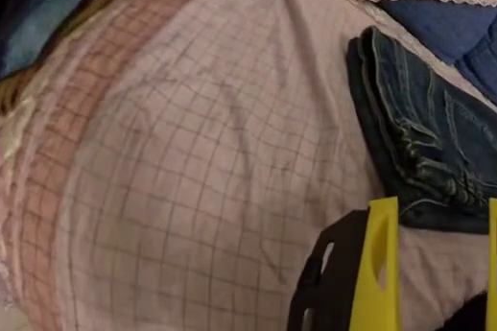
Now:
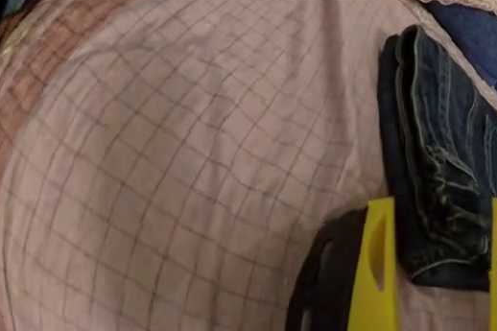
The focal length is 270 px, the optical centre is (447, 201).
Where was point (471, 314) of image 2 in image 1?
[458, 250]
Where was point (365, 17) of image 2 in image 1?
[327, 27]
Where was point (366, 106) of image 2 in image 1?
[343, 98]
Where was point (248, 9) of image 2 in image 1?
[237, 39]
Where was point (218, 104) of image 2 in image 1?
[236, 113]
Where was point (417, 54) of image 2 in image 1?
[376, 50]
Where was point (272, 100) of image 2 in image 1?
[273, 104]
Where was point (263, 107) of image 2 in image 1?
[269, 111]
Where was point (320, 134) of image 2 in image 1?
[314, 124]
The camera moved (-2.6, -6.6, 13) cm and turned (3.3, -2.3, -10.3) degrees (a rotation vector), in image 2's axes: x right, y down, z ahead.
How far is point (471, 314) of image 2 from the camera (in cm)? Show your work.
In image 1: (458, 250)
Lens distortion: too large to triangulate
Depth ≈ 53.4 cm
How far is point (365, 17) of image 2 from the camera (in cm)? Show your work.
In image 1: (327, 27)
Lens distortion: too large to triangulate
Depth ≈ 54.2 cm
